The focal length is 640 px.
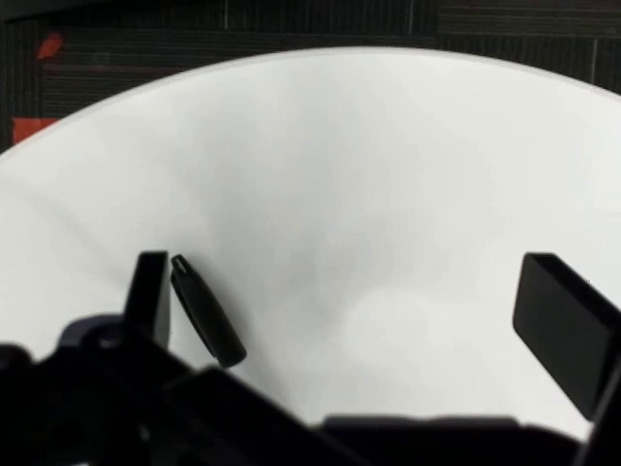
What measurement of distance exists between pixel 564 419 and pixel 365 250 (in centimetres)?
12.7

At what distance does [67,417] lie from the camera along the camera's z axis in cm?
11.0

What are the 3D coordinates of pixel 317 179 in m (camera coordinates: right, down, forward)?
(0.003, -0.024, 0.293)

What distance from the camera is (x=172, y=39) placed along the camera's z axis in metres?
1.005

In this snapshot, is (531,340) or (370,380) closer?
(531,340)

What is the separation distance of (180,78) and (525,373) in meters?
0.211

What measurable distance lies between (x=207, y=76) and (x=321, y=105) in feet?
0.170

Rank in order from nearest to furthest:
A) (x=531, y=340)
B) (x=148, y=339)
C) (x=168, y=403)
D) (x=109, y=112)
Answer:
1. (x=168, y=403)
2. (x=148, y=339)
3. (x=531, y=340)
4. (x=109, y=112)

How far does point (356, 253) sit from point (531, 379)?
104 millimetres

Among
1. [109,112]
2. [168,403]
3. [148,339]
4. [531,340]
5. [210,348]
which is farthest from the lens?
[210,348]

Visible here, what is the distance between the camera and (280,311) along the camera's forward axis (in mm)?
304

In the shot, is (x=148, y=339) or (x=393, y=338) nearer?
(x=148, y=339)

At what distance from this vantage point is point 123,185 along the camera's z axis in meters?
0.274

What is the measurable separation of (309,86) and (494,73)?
0.082m

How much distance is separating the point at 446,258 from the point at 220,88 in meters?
0.130

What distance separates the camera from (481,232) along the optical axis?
12.16 inches

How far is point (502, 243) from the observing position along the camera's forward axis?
0.311 metres

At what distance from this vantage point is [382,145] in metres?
0.294

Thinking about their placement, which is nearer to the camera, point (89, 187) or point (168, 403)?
point (168, 403)

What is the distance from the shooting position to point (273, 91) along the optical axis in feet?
0.906

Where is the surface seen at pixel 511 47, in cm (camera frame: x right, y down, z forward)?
(32.5, -30.6, 109.9)

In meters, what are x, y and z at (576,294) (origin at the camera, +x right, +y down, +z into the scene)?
(0.055, 0.012, 0.145)

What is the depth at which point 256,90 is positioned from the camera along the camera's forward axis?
0.899 feet
